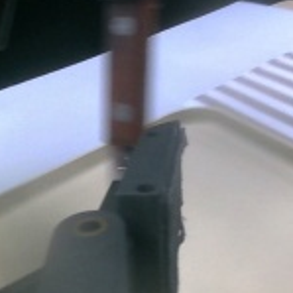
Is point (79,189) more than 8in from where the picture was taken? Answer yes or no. yes
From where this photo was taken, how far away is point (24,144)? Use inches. 14.5
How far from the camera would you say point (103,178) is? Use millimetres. 299
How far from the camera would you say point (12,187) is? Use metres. 0.290
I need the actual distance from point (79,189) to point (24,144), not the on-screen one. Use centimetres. 9.8
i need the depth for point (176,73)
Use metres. 0.428
